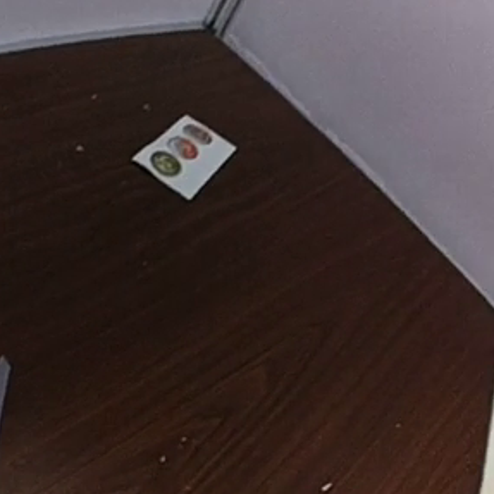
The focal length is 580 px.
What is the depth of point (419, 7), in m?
0.644
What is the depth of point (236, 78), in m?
0.704
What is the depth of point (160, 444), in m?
0.365
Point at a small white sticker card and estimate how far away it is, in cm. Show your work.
Pixel: (188, 152)
Opposite edges: (160, 136), (213, 175)
Size in the image = √((213 - 160)² + (175 - 136)²) = 66 px
Real size ≈ 6.8 cm
Distance from the camera = focal length × real size / size in the image = 580 × 6.8 / 66 = 59.8 cm
